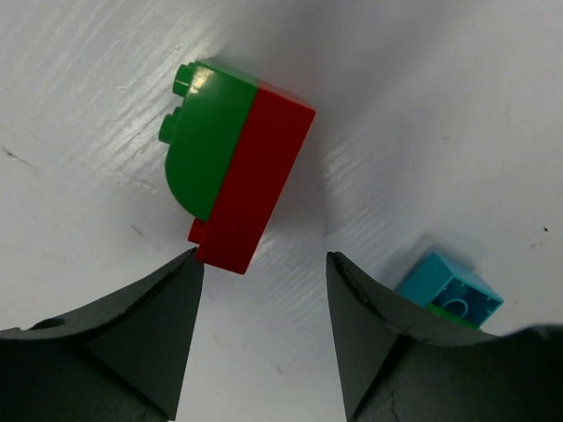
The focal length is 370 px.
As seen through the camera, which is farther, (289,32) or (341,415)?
(341,415)

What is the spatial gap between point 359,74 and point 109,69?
0.09 metres

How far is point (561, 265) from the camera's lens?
182mm

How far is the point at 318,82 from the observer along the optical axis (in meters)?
0.14

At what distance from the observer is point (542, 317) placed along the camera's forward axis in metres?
0.20

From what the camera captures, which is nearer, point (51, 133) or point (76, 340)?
point (76, 340)

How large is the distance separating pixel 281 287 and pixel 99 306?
0.10 meters

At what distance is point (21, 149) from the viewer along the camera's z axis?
0.14 metres

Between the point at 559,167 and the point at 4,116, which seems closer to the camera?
the point at 4,116

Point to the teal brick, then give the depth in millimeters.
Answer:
(447,288), 160 millimeters

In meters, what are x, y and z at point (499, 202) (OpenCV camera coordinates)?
(0.099, -0.004, 0.165)

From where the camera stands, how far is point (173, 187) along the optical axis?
0.12m

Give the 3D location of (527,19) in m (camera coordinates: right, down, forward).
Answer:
(0.090, -0.070, 0.133)

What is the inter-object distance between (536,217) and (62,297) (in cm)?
22.6

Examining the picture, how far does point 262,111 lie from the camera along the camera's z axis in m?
0.11

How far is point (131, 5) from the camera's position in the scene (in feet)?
0.40

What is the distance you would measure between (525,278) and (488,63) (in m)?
0.11

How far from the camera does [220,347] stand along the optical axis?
0.19 m
